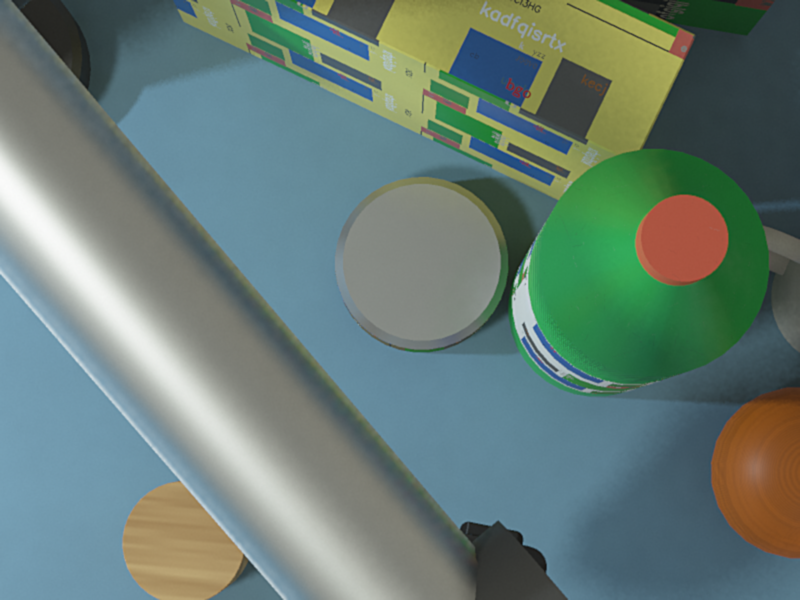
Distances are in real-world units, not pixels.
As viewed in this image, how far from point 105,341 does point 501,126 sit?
36.0 centimetres

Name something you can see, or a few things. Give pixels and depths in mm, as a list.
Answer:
- can (421, 264): 940 mm
- bottle (639, 274): 688 mm

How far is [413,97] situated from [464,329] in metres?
0.12

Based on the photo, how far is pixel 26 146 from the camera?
1.719 ft

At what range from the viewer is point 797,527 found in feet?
2.94

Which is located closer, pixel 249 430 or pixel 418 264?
pixel 249 430

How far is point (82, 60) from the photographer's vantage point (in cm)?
95.5

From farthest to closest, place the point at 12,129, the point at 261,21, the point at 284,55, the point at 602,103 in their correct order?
the point at 284,55, the point at 261,21, the point at 602,103, the point at 12,129

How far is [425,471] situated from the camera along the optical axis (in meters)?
0.97

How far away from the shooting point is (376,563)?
21.38 inches

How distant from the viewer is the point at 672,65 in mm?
806

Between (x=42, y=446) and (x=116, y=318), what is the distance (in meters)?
0.45

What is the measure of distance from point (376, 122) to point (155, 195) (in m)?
0.45

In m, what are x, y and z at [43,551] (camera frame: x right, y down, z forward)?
(-0.178, 0.126, 0.964)

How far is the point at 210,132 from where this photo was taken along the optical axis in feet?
3.22

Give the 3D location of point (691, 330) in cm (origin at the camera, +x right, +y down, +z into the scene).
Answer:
(10.8, 1.1, 71.3)

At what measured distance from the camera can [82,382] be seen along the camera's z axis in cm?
97.1

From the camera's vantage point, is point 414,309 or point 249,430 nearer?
point 249,430
